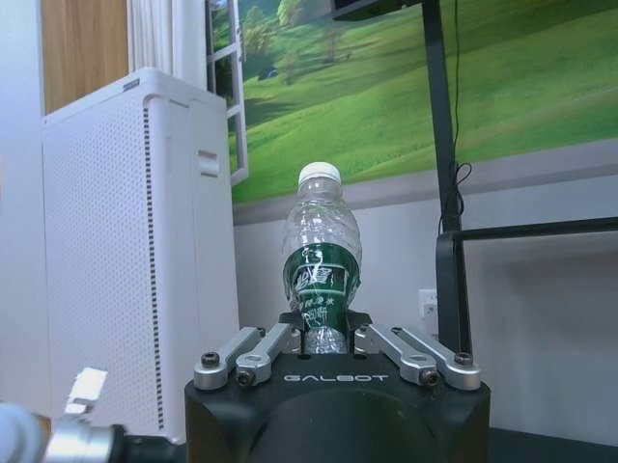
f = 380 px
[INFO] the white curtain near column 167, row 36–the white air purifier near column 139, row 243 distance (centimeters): 96.7
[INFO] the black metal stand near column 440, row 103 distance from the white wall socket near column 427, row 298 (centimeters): 52.9
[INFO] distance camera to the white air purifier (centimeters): 94.3
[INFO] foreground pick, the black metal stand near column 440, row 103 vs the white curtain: black metal stand
